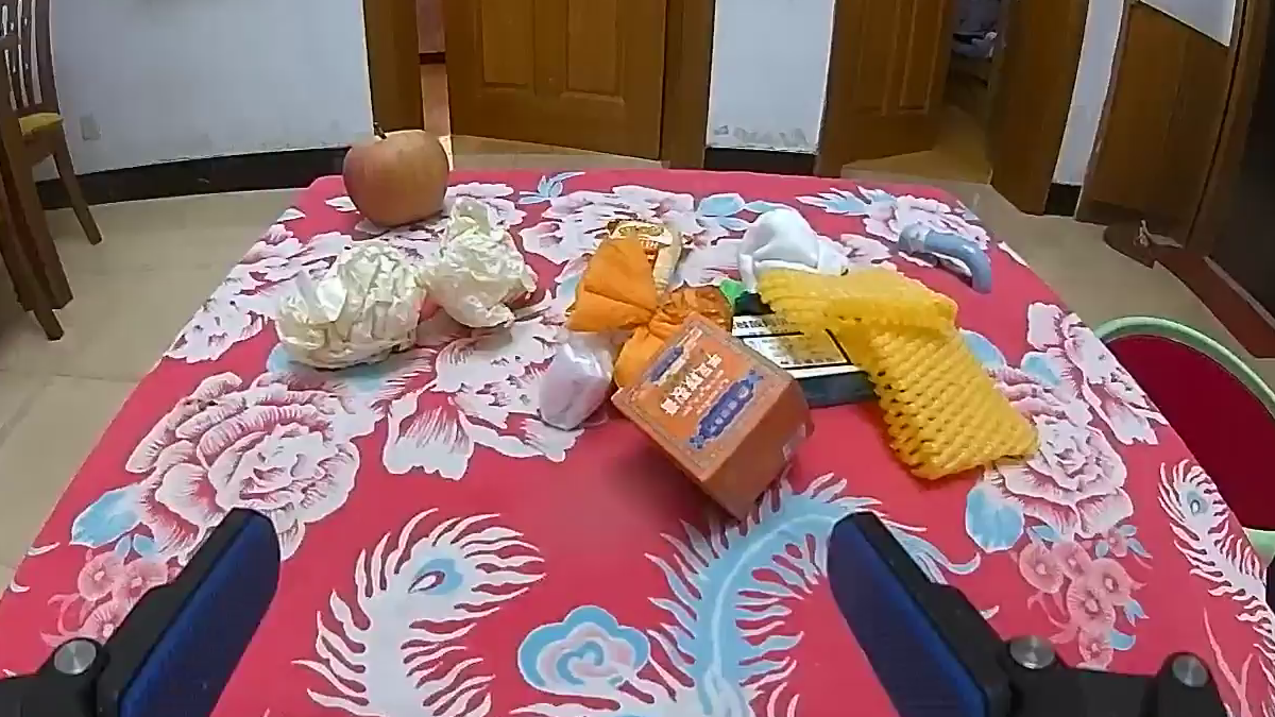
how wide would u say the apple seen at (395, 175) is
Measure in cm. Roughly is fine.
7cm

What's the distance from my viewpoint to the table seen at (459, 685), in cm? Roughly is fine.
17cm

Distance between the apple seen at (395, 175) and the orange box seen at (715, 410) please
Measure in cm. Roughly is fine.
28cm

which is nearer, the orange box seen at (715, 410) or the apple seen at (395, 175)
the orange box

